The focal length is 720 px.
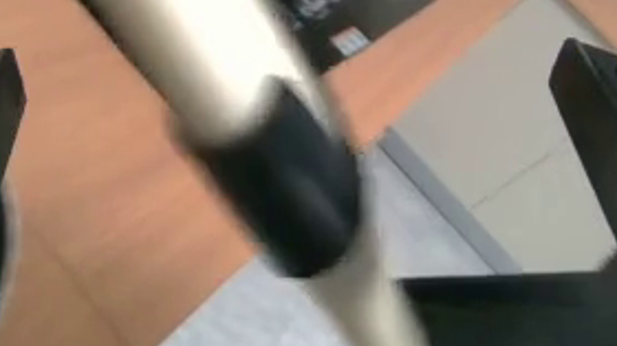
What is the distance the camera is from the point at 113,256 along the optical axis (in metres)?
0.48

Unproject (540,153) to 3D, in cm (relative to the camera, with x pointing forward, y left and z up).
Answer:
(192.7, -59.7, 5.6)

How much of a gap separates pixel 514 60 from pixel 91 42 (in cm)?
143.3

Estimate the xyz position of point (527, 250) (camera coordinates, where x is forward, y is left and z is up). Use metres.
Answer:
(2.064, -0.596, -0.207)

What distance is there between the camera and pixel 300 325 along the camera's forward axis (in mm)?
1727

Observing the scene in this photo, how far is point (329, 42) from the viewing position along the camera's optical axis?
816 mm

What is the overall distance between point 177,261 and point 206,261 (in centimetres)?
2.7

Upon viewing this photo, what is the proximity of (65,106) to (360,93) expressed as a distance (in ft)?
1.21

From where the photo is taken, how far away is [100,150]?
0.53 metres

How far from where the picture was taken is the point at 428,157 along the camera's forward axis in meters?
2.06

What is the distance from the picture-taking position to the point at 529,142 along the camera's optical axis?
1927 millimetres

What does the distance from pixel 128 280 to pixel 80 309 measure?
1.77 inches

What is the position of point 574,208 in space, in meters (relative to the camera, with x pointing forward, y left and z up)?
(1.936, -0.679, -0.086)

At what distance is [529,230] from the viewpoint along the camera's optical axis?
2.04 meters

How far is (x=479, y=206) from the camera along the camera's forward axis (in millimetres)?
2062

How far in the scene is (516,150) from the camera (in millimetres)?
1954

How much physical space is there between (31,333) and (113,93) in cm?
22.7
